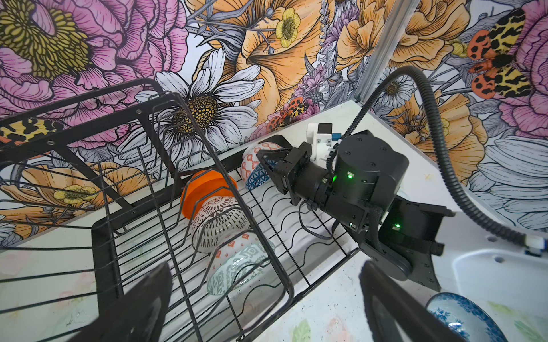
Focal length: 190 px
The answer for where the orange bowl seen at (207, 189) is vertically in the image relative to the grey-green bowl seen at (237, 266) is up.
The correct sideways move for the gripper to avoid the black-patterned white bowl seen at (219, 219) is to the right.
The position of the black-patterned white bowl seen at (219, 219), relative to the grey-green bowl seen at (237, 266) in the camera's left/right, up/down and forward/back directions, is 3 centimeters left, 6 centimeters up and 3 centimeters forward.
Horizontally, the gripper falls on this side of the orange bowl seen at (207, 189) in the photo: right
